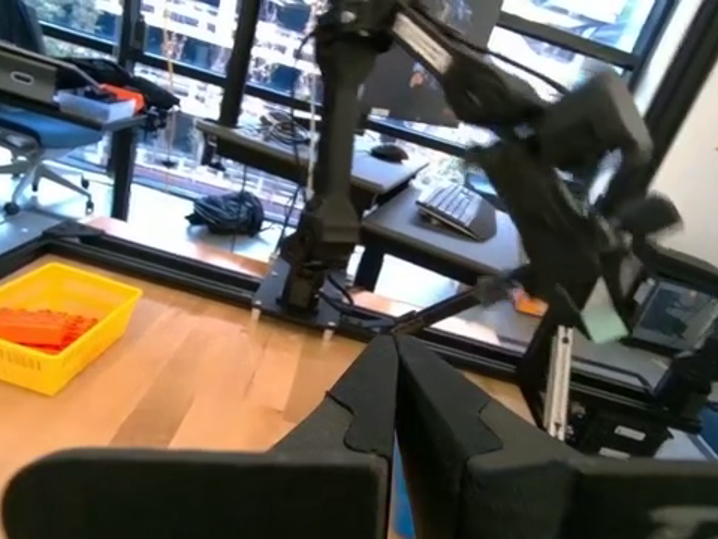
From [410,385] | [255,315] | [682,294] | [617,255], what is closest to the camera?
[410,385]

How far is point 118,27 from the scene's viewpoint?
316.4cm

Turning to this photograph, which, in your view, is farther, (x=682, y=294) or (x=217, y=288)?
(x=682, y=294)

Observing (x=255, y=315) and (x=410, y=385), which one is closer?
(x=410, y=385)

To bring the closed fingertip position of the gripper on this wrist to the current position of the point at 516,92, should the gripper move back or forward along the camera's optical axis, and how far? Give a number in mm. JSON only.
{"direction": "forward", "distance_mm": 334}

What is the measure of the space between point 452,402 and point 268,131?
3.902 feet

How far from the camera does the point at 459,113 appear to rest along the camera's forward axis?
47.7cm

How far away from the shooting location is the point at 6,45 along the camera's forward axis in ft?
5.674

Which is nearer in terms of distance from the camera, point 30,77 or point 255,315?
point 255,315

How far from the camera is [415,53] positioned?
20.20 inches

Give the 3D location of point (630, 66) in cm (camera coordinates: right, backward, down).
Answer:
(178.1, -319.4, -133.1)

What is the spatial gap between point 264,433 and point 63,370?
204 millimetres

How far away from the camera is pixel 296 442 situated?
6.2 cm

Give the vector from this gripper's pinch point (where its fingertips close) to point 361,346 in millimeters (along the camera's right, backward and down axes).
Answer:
(-5, -608, 94)

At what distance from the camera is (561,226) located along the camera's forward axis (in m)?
0.424

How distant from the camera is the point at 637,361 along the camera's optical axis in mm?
3161

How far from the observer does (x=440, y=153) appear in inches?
115.05

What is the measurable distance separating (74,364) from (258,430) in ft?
0.638

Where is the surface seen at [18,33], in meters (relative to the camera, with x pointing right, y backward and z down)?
(-1.869, -2.602, -1.293)

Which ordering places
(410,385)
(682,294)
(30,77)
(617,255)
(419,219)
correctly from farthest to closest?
(682,294) → (30,77) → (419,219) → (617,255) → (410,385)

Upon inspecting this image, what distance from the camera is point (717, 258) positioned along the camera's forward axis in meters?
3.080

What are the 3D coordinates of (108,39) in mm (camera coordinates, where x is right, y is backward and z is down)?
(-1677, -3188, -1535)

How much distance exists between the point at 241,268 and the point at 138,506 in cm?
78.1

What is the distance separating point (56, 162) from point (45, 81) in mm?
1640

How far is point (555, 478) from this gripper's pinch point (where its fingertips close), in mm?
72

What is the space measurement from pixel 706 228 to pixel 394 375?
3624mm

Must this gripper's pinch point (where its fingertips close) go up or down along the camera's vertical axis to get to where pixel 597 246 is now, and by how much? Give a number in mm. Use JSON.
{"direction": "up", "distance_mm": 40}
